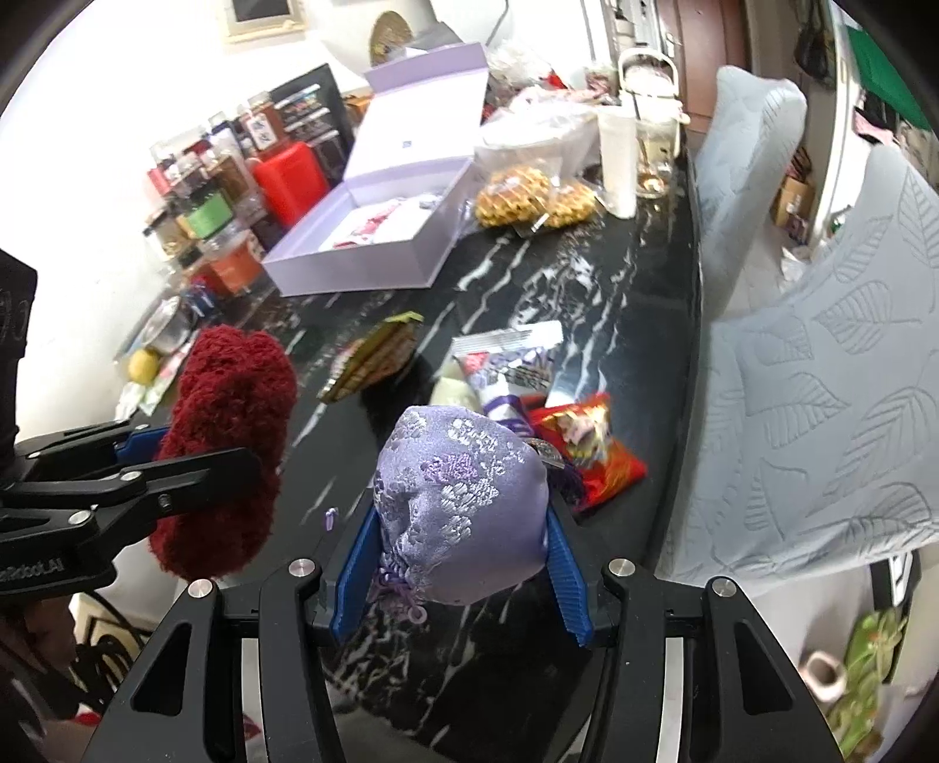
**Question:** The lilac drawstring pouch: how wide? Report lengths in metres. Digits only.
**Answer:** 0.049

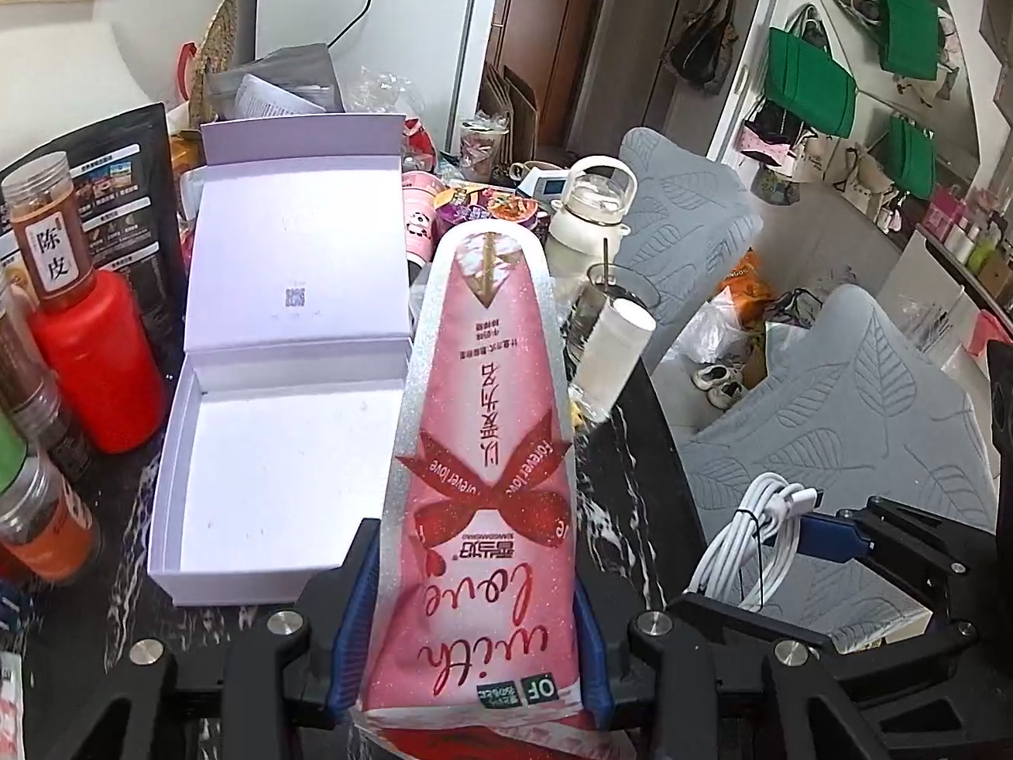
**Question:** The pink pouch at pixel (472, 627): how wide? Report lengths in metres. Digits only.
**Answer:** 0.039

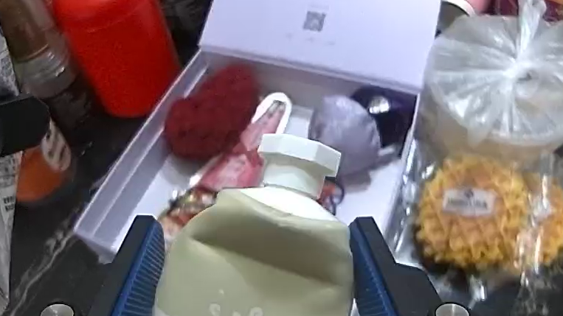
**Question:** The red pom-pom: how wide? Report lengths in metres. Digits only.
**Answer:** 0.059

